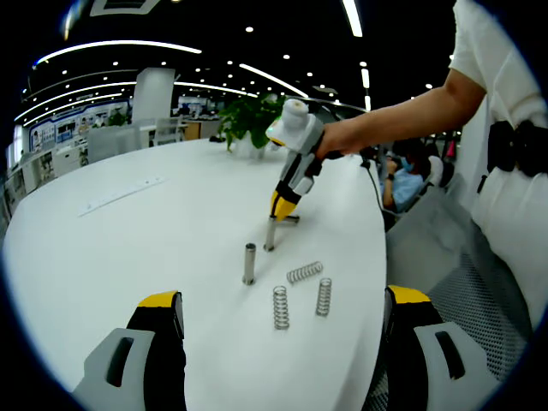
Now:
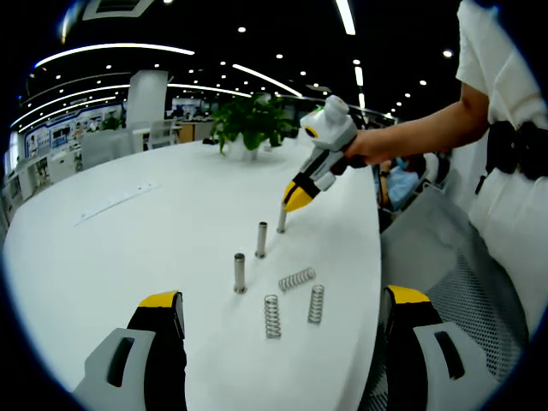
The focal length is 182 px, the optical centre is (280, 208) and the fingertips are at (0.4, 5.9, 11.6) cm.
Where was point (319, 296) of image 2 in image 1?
[327, 289]
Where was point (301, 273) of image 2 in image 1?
[309, 266]
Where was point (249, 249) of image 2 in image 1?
[258, 241]
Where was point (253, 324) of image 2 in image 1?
[261, 316]
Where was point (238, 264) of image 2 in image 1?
[249, 254]
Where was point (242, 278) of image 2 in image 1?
[252, 269]
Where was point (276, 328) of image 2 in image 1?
[285, 319]
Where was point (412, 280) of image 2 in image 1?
[415, 278]
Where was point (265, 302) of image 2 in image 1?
[274, 294]
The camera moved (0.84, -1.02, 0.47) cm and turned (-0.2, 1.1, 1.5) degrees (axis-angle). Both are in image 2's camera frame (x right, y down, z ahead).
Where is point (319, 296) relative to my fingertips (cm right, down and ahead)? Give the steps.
Same point in image 1: (327, 289)
Lens distortion: small
Without the rotation = (327, 289) rotated by (0.2, -1.1, -1.5) degrees = (325, 287)
Parallax in y = 287 - 296 = -9 px, too small to triangulate
Estimated depth ~ 20.9 cm
Right of the camera ~ 5.0 cm
Down from the camera ~ 11.2 cm
Offset = (right, down, depth) - fingertips = (5.0, 11.2, 20.9) - (0.4, 5.9, 11.6) = (4.6, 5.3, 9.3) cm
Between the fingers? no
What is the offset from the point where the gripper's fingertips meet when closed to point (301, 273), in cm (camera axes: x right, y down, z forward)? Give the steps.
Same point in image 1: (309, 266)
Lens distortion: small
Without the rotation = (309, 266) rotated by (0.2, -1.1, -1.5) degrees = (307, 264)
Parallax in y = 264 - 273 = -9 px, too small to triangulate
Estimated depth ~ 24.6 cm
Right of the camera ~ 3.0 cm
Down from the camera ~ 9.2 cm
Offset = (right, down, depth) - fingertips = (3.0, 9.2, 24.6) - (0.4, 5.9, 11.6) = (2.6, 3.3, 13.0) cm
Between the fingers? no
